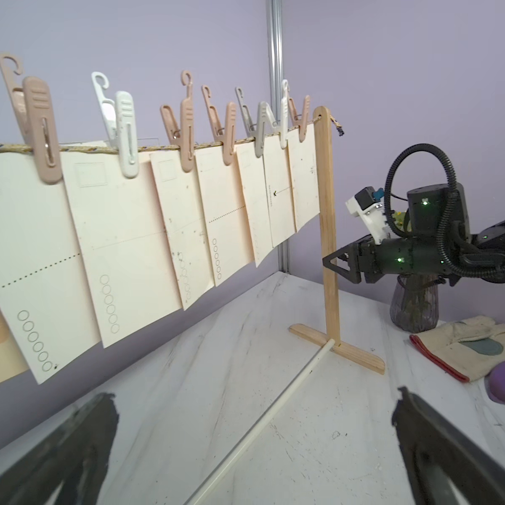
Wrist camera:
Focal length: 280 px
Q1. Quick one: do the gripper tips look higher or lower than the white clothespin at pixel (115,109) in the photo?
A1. lower

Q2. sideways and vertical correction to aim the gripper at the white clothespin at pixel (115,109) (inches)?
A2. 3.9 to the left, 3.1 up

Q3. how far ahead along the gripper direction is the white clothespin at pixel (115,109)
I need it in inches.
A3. 6.0

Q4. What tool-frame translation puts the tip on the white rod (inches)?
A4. 0.9 to the left, 14.7 down, 8.2 forward

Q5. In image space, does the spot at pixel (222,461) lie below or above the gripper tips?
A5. below

